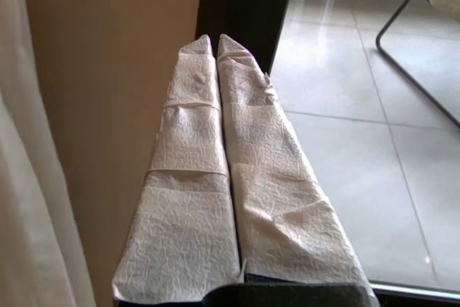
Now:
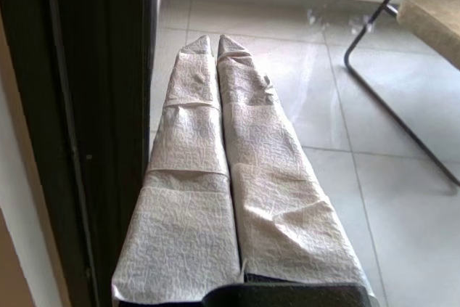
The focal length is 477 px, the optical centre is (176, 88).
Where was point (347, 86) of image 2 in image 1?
[379, 66]
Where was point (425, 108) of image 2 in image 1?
[453, 87]
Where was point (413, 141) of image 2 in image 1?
[443, 115]
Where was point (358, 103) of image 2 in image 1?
[390, 81]
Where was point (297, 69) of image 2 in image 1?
[332, 50]
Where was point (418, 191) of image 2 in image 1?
[450, 159]
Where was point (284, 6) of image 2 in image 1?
out of view
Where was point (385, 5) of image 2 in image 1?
out of view
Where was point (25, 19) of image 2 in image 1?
out of view
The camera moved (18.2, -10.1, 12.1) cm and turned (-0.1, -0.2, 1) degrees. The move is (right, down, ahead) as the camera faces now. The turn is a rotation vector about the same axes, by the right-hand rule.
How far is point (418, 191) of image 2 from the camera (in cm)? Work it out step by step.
In image 1: (450, 159)
Lens distortion: small
Corrected for the turn = (450, 159) rotated by (0.1, 0.2, -1) degrees = (453, 153)
Shift in y = 153 − 191 = -38 px
Pixels from centre = 153 − 88 = 65 px
Depth = (focal length × move down − pixels from centre × move ahead) / shift = (477 × (-10.1) − 65 × 12.1) / (-38) = (-4817.7 − 786.5) / (-38) = -5604.2 / (-38) = 147.5 cm
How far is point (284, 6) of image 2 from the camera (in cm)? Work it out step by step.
In image 1: out of view, so can't triangulate
Estimated depth ≈ 213.8 cm
